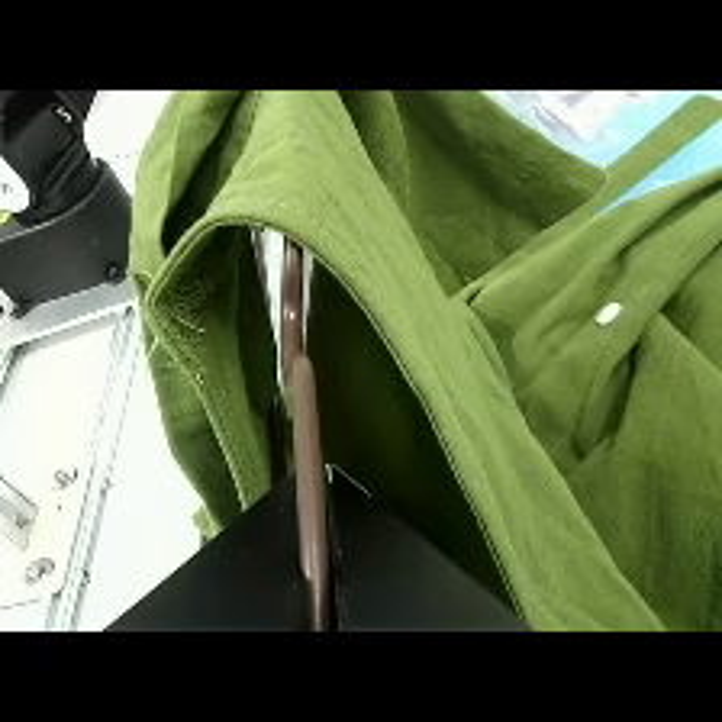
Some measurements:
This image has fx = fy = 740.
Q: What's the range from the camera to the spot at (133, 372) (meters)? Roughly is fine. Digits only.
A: 0.59
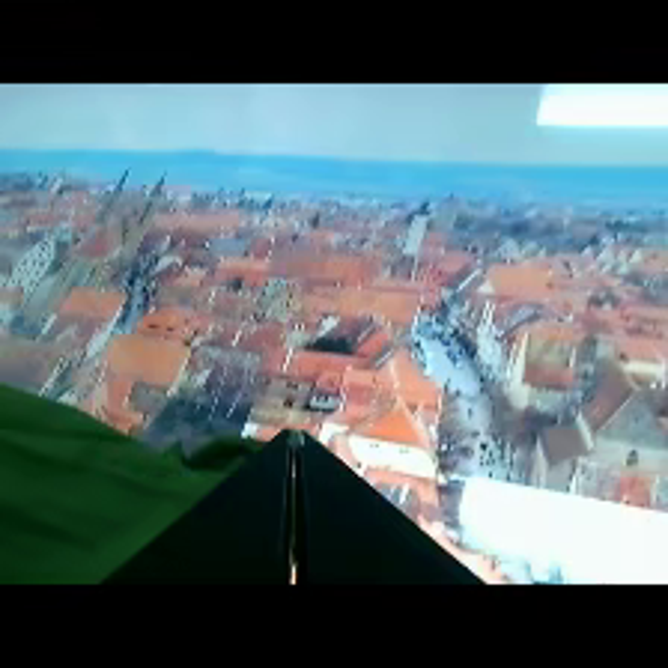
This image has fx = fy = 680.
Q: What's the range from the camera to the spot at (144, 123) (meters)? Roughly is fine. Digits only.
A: 0.94
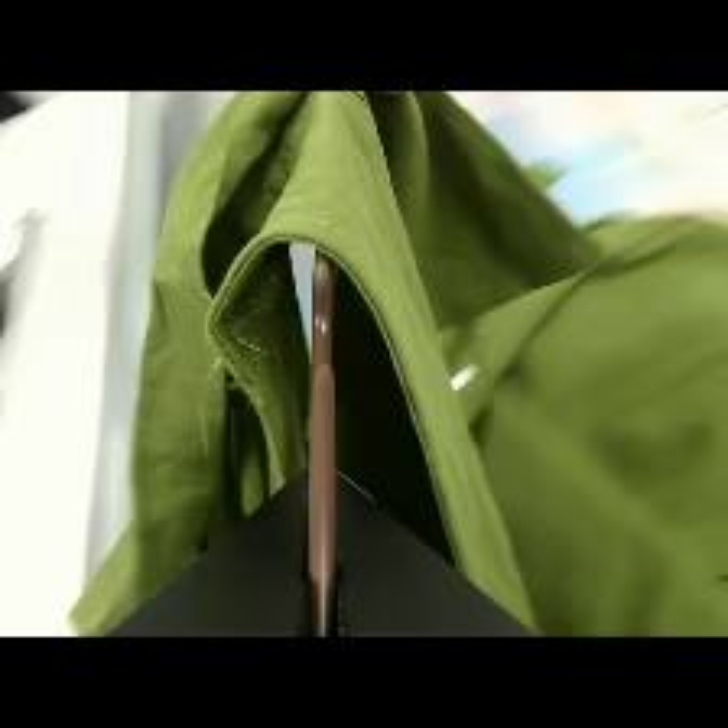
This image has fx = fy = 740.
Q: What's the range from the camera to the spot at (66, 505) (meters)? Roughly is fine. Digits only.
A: 0.53
